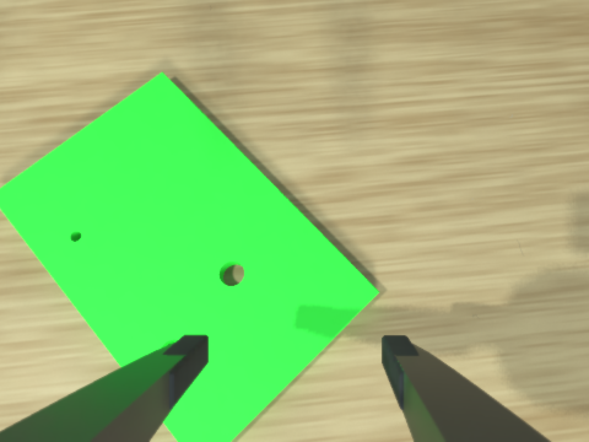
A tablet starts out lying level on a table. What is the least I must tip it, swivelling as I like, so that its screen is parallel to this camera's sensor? About 17 deg.
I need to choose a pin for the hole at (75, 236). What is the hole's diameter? About 0.6 centimetres.
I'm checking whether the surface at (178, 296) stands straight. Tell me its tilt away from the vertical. About 90 deg.
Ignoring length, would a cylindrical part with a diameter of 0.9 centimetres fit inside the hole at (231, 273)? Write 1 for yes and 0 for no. 1
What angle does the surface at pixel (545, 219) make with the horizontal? About 0 deg.
